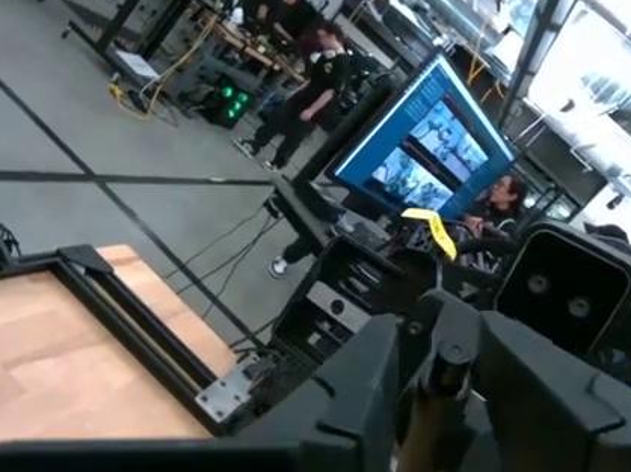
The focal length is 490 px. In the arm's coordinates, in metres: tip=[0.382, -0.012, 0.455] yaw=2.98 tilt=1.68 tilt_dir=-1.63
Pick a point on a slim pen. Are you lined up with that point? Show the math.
Slim pen: at (414, 429)
Spot straight below the gripper: below the image
Error right in the image ≈ 0.013 m
Error up in the image ≈ -0.003 m
Image right, in the arm's axes = (cos(yaw), sin(yaw)) = (cos(2.98), sin(2.98)) = (-0.987, 0.161)
Image up, in the arm's axes = (-sin(yaw), cos(yaw)) = (-0.161, -0.987)
Move = error right · image right + error up · image up = 0.013 · (-0.987, 0.161) + (-0.003) · (-0.161, -0.987) = (-0.012, 0.005) m
Goal = tip + move = (0.382, -0.012) + (-0.012, 0.005) = (0.370, -0.007) m
Length of the move = √((-0.012)² + 0.005²) = 0.013 m
Lined up (within 0.02 m)? 0.013 < 0.02, so yes
